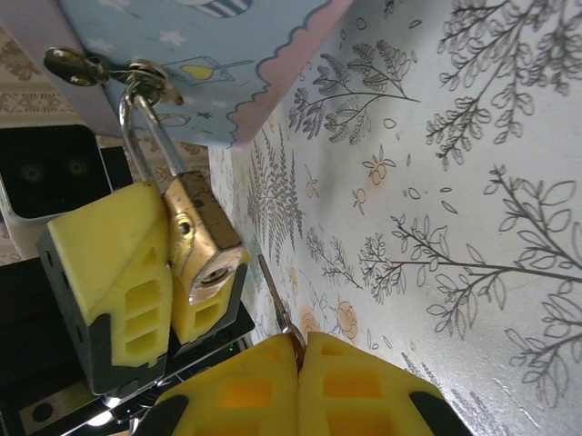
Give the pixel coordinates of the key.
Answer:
(275, 300)

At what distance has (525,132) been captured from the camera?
0.221ft

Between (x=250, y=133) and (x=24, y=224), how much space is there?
0.11 metres

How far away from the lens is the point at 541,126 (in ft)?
0.21

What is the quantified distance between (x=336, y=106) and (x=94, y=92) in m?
0.09

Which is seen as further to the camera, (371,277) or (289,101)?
(289,101)

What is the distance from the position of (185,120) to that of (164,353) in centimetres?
9.0

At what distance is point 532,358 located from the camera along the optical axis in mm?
71

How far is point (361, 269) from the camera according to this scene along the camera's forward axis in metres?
0.14

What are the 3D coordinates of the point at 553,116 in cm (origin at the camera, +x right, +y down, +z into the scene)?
(4.6, -1.8, 6.2)

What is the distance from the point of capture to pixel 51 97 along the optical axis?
622mm

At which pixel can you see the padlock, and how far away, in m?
[205,250], 0.088 m

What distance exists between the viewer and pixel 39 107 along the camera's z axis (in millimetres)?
619

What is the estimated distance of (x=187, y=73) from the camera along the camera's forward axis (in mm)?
109

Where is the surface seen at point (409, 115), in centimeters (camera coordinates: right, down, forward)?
(3.3, -2.9, 9.9)

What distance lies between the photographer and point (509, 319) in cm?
7.5

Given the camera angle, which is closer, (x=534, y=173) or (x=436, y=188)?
(x=534, y=173)

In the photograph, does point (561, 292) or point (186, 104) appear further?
point (186, 104)

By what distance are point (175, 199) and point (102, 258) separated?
0.03 m
